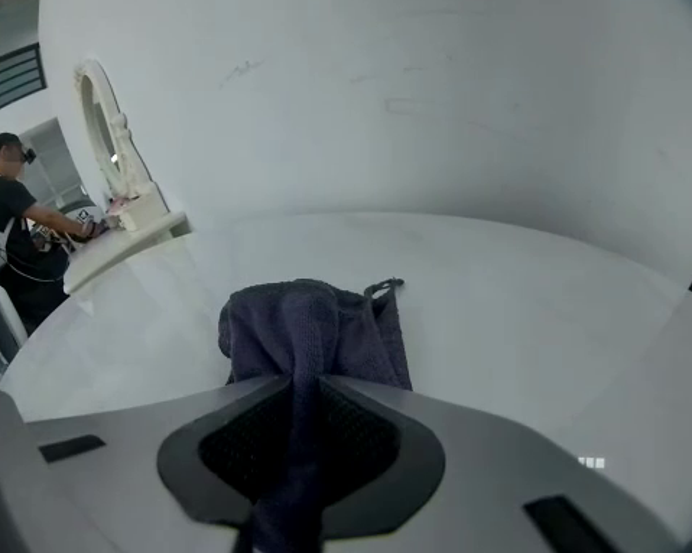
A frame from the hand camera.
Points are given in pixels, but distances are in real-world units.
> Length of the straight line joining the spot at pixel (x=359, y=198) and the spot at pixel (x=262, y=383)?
29.5 centimeters
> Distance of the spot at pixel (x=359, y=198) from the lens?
32.5 centimeters
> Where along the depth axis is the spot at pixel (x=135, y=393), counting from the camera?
11.1 centimeters
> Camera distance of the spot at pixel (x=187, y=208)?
57.4 centimeters
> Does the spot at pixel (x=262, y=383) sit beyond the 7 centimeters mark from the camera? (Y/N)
Y
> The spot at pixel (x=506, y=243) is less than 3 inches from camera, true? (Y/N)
N
